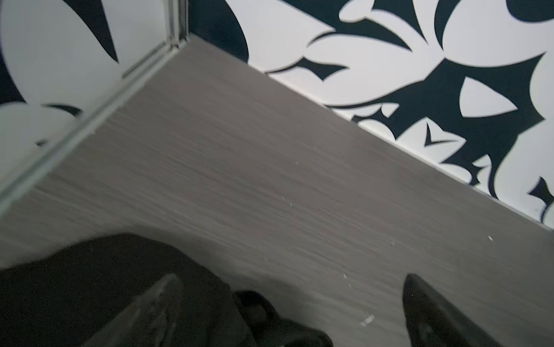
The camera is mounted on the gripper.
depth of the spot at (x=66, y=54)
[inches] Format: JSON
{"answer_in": 12.2}
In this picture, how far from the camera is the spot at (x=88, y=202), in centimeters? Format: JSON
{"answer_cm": 27.8}
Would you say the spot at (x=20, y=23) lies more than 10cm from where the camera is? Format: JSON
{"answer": true}
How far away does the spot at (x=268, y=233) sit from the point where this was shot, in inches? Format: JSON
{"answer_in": 12.8}
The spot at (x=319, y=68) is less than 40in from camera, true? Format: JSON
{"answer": true}
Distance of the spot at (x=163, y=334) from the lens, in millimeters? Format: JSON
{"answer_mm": 84}
